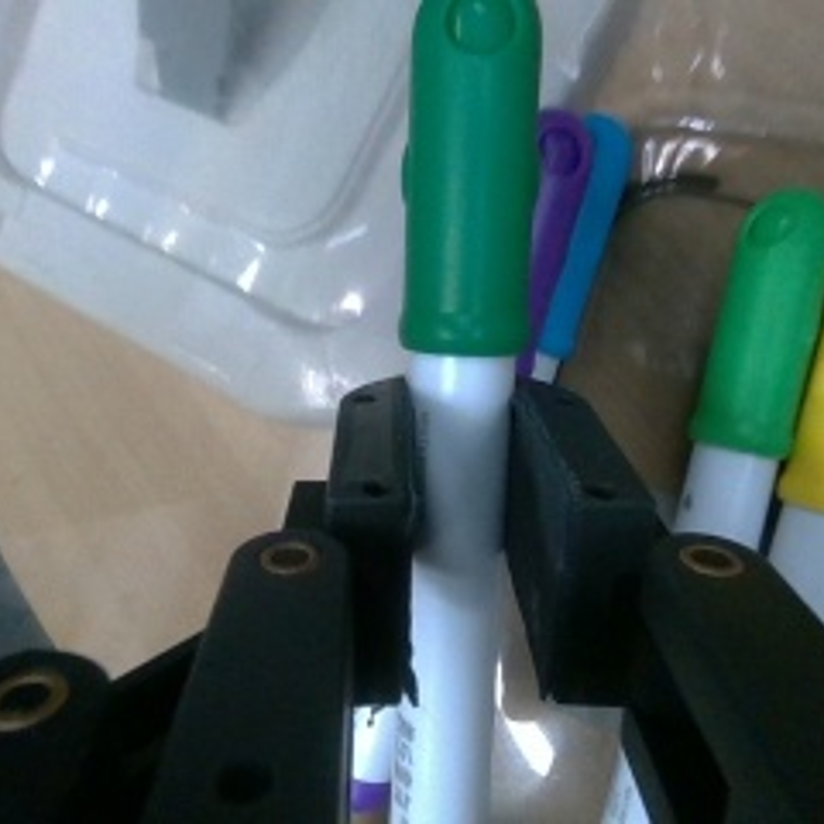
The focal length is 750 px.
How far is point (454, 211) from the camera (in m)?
0.093
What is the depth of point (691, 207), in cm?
15.3
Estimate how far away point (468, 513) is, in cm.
9.7
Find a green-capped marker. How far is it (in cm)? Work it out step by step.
Location: (472, 163)
Endpoints: (406, 176), (536, 179)
Size in the image = √((536 - 406)² + (179 - 176)²) = 130 px
Real size ≈ 1.7 cm
Depth = focal length · real size / size in the image = 750 · 1.7 / 130 = 9.8 cm
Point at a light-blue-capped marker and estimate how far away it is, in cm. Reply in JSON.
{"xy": [609, 132], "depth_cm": 14.2}
